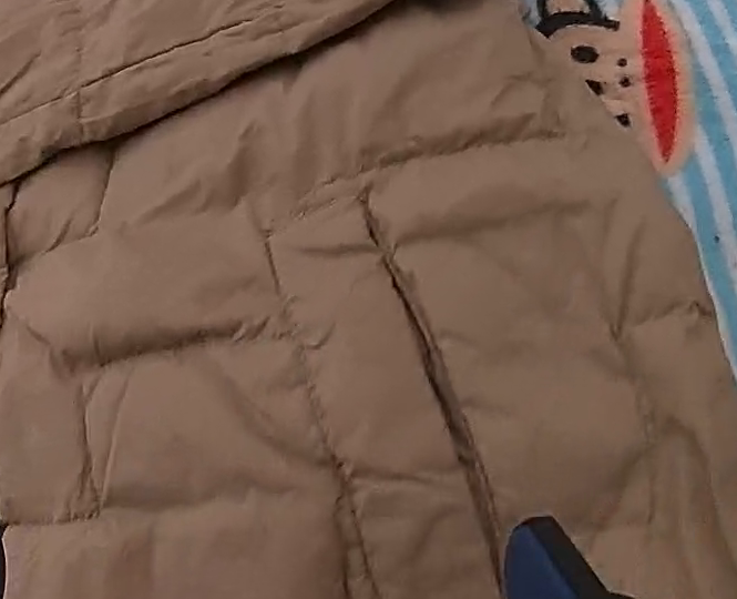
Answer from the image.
How far does the spot at pixel [349, 37] lie from the point of view of this shot? (Unit: centimetres) Use a full sentence.
The spot at pixel [349, 37] is at a depth of 24.2 cm.
How far is the spot at pixel [26, 564] from me, looking through this camera? (Unit: centimetres) Use a full sentence.
The distance from the camera to the spot at pixel [26, 564] is 22.3 cm.
Is the spot at pixel [388, 454] or is the spot at pixel [17, 213] the farther one from the camera? Use a full sentence.
Of the pair the spot at pixel [388, 454] and the spot at pixel [17, 213], the one farther out is the spot at pixel [17, 213].
The spot at pixel [550, 113] — depth? (Unit: centimetres) Use a full sentence.
The camera sees the spot at pixel [550, 113] at a depth of 21.8 cm.
what depth is the spot at pixel [484, 541] at
(Unit: centimetres) Use a full sentence.
The camera sees the spot at pixel [484, 541] at a depth of 18.5 cm.
